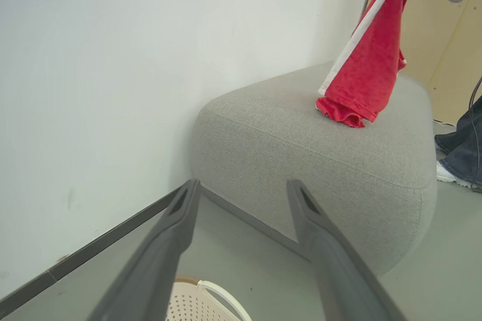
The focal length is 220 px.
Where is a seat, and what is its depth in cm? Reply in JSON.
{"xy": [319, 147], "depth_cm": 41.5}
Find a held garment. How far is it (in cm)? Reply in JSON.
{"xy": [360, 76], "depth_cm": 41.6}
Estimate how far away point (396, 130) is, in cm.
45.4
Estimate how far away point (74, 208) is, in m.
0.445
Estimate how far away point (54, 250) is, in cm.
44.4
